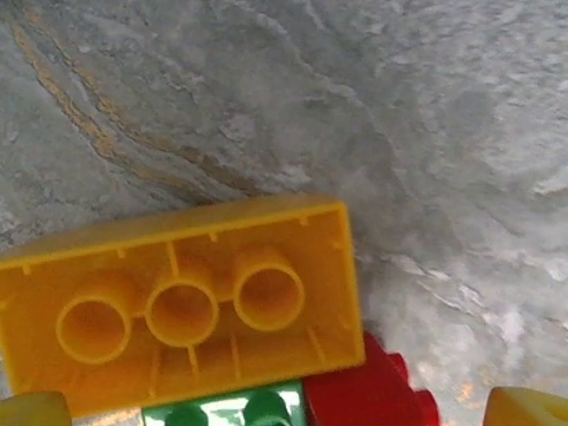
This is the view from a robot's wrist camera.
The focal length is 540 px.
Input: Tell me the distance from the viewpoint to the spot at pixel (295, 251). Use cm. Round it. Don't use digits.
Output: ten centimetres
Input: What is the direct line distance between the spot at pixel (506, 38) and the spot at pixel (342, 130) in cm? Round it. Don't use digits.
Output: four centimetres
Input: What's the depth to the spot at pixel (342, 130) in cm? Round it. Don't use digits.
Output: twelve centimetres
